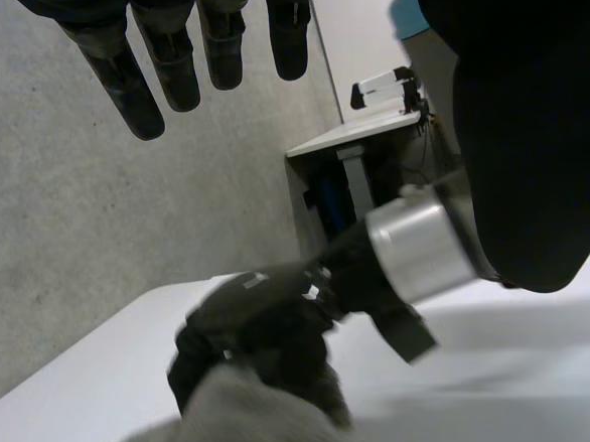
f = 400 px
the surface at <299, 120> camera distance ... 6.6 feet
the surface at <488, 387> or the surface at <376, 9> farther away ... the surface at <376, 9>
more distant: the surface at <268, 202> or the surface at <401, 81> ... the surface at <401, 81>
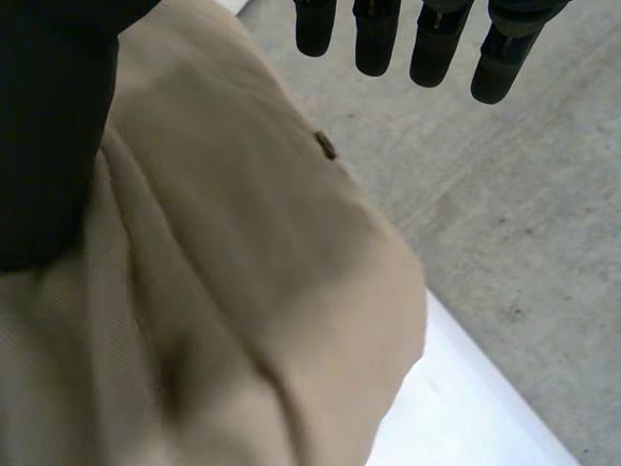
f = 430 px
the surface at <352, 138> camera distance ... 2.5 feet
the surface at <432, 150> or the surface at <240, 8> farther away ... the surface at <240, 8>
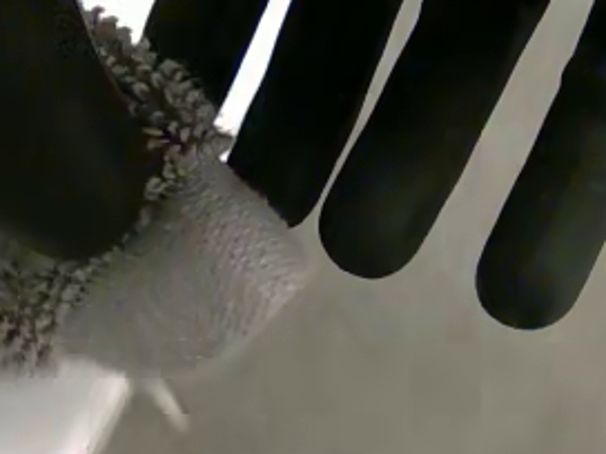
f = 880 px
the surface at <546, 21> camera distance ... 2.2 feet
